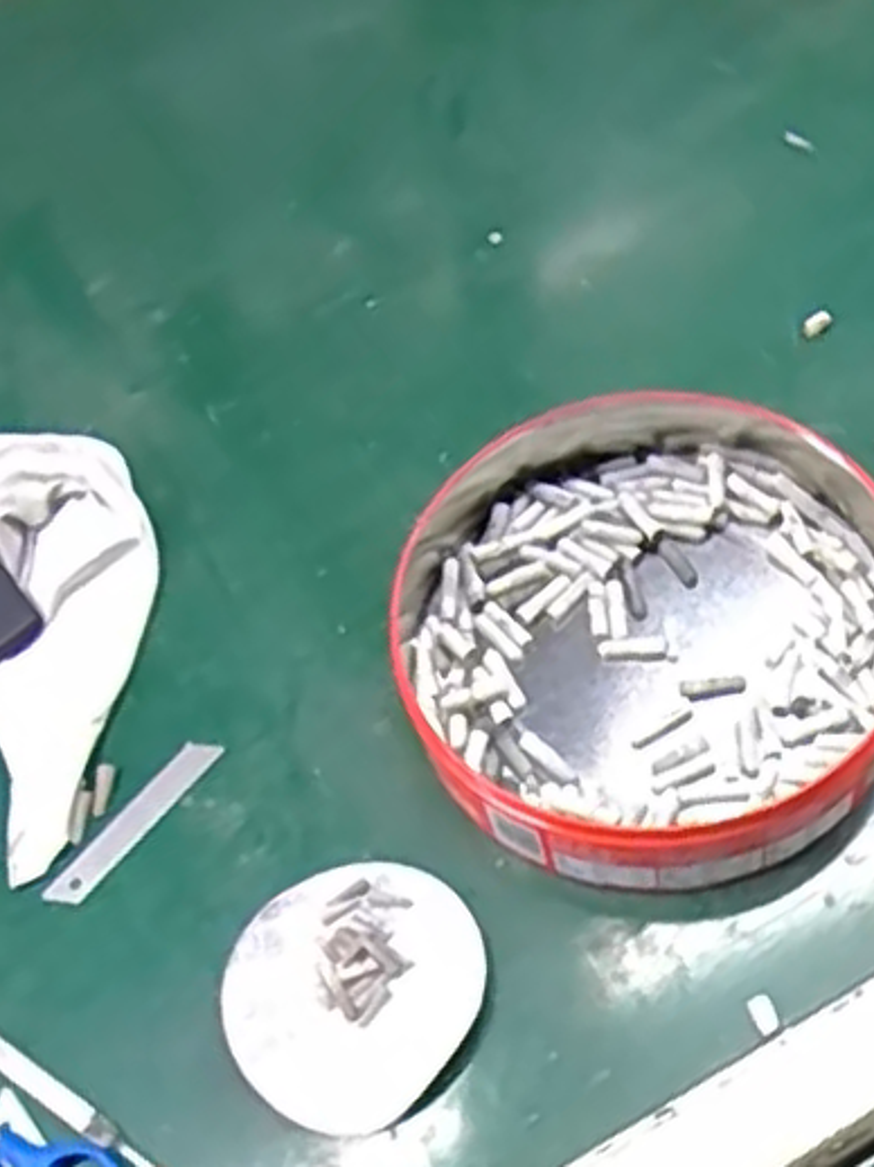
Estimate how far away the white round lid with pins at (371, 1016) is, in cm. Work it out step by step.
Edge pixels: (354, 862), (354, 1137)
True span ≈ 12.3 cm
Span in pixels = 1137 − 862 = 275 px
Focal length ≈ 1290 px
Depth = focal length × true span ÷ span in pixels = 1290 × 12.3 ÷ 275 = 57.7 cm
